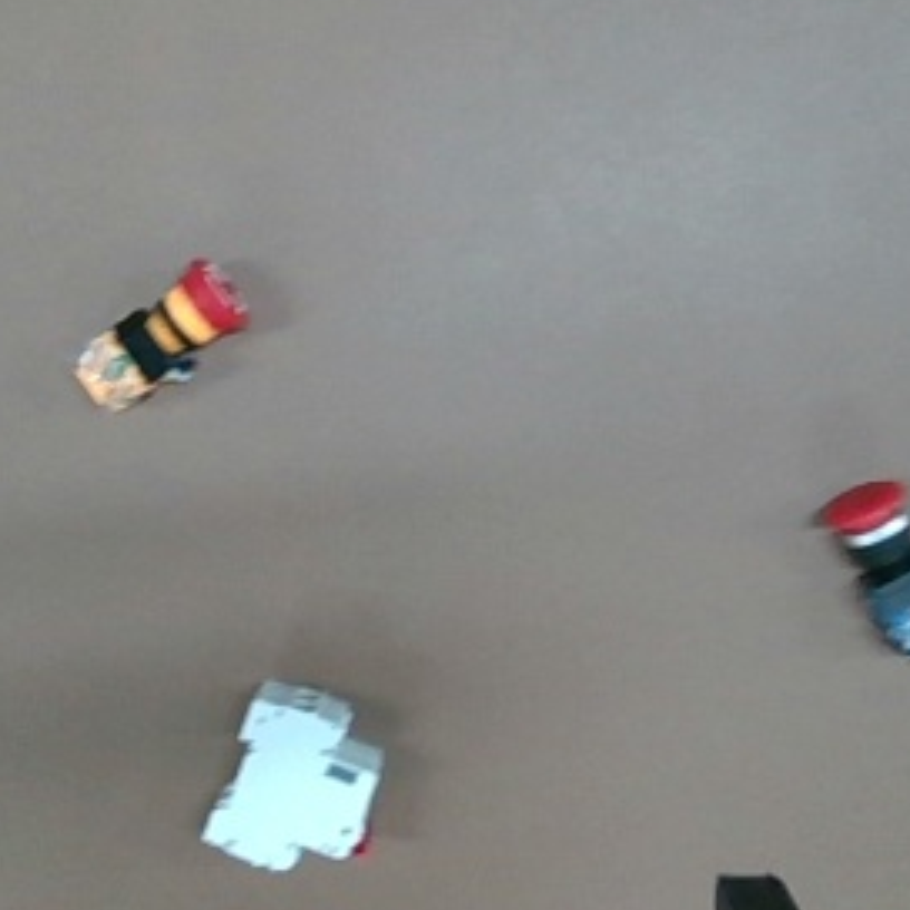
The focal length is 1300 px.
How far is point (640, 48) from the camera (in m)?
0.59
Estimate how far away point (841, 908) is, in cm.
63.2
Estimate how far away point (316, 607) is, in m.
0.63
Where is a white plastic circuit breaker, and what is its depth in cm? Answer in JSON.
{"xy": [296, 797], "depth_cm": 60.0}
